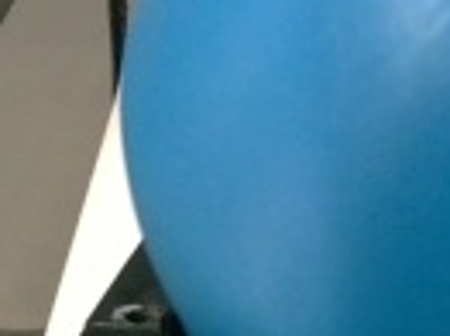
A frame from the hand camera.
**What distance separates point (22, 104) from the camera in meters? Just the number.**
1.50

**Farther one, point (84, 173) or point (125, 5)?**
point (84, 173)

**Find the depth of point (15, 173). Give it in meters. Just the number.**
1.37

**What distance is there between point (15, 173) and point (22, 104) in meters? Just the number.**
0.18

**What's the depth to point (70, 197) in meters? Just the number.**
1.31

